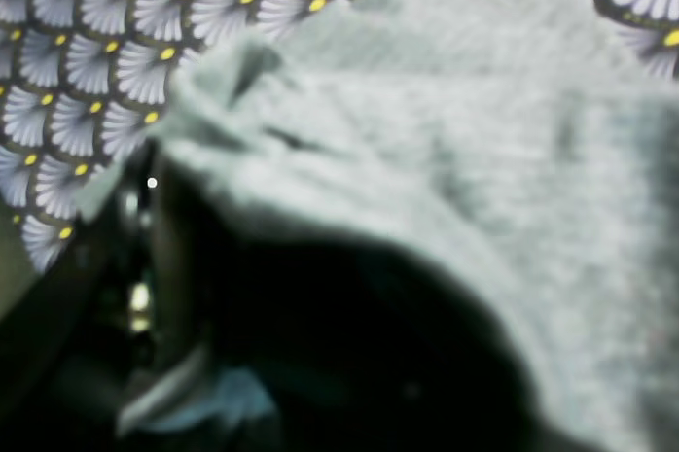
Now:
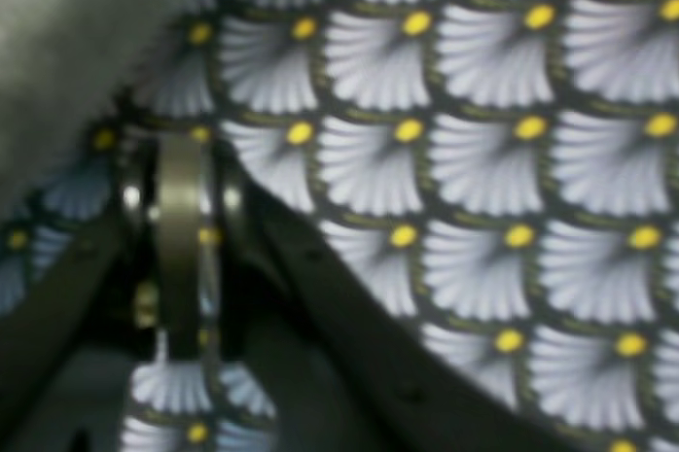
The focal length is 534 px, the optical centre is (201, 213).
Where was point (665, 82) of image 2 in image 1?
out of view
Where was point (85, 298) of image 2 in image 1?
on the gripper
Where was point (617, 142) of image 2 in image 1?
out of view
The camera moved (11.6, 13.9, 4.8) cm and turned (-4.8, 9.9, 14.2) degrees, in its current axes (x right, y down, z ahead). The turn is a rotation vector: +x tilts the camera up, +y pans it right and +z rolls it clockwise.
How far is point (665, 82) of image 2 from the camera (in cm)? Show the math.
In image 1: out of view, so can't triangulate
Depth by eye ~ 12.3 cm
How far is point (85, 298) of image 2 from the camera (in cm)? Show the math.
In image 1: it moves with the camera, so can't triangulate
Depth by eye ~ 7.4 cm
